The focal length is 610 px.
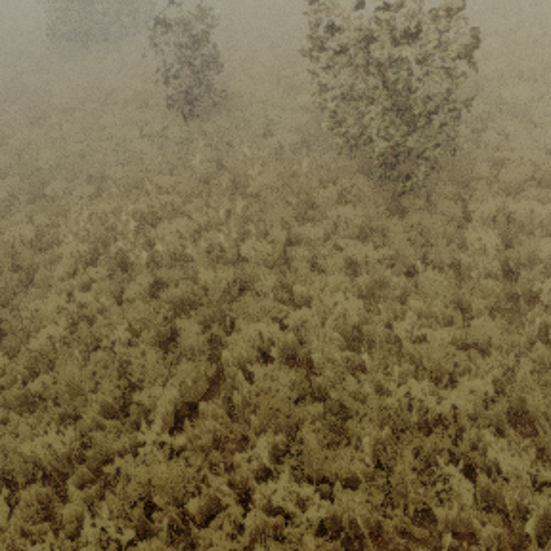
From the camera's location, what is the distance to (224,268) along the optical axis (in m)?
10.2

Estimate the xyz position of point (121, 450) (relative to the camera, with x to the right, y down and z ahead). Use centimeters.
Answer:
(-193, 206, 773)

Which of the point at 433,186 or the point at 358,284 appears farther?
the point at 433,186

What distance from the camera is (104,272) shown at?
10.6 m

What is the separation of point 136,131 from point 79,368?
8802 mm

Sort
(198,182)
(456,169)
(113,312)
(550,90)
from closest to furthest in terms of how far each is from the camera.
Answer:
(113,312) → (456,169) → (198,182) → (550,90)

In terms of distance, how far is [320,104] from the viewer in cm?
1148

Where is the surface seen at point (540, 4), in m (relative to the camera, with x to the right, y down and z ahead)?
(7.87, -8.28, 18.74)

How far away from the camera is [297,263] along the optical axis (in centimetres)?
999

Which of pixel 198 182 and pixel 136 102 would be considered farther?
pixel 136 102

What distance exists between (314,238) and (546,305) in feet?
11.4

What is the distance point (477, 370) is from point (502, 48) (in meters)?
11.7

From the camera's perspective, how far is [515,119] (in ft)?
42.9

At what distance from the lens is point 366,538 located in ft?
21.9

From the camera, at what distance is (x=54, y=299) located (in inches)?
383

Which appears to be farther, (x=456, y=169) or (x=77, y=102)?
(x=77, y=102)

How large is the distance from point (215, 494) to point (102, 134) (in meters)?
11.5

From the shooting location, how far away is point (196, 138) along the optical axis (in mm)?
13999

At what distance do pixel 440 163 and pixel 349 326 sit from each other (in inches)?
190

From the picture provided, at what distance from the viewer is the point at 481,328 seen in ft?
26.6

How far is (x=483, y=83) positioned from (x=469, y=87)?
0.30 meters

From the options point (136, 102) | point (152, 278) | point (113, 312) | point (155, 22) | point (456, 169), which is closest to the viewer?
point (113, 312)

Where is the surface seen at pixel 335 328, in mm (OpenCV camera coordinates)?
(739, 627, 8841)
